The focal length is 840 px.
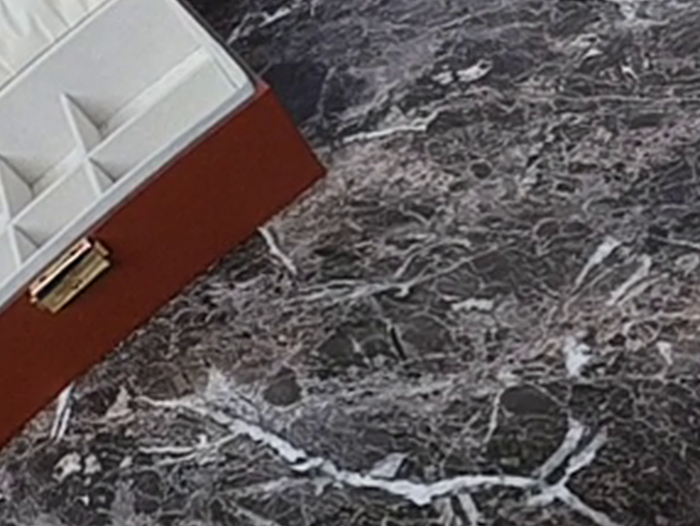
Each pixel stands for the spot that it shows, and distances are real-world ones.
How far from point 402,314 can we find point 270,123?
0.335ft

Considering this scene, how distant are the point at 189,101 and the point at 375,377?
195 mm

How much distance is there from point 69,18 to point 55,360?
217 millimetres

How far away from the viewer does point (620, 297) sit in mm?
283

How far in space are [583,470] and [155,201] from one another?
20.6 cm

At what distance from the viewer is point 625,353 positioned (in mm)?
270

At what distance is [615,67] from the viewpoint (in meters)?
0.35

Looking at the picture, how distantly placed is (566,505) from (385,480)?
6.5 cm

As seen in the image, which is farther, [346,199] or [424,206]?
[346,199]

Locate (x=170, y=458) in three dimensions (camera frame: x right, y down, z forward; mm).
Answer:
(-74, 78, 330)

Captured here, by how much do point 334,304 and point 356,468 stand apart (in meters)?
0.07

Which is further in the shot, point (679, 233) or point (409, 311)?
point (409, 311)

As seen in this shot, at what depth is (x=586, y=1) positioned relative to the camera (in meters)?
0.38

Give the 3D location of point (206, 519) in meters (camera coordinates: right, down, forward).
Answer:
(-0.056, 0.096, 0.305)

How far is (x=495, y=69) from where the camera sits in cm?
38.1

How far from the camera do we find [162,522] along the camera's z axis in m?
0.31

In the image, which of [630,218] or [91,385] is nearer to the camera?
[630,218]

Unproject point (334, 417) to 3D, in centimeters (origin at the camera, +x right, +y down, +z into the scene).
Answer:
(-0.6, 5.7, 30.7)

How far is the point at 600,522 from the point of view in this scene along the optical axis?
0.24 metres

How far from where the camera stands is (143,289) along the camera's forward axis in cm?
37.2

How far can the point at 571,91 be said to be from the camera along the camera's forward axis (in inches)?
13.88

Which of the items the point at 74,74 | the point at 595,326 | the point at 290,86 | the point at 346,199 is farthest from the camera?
the point at 74,74

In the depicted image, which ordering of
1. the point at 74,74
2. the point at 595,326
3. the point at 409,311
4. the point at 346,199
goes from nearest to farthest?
the point at 595,326 → the point at 409,311 → the point at 346,199 → the point at 74,74
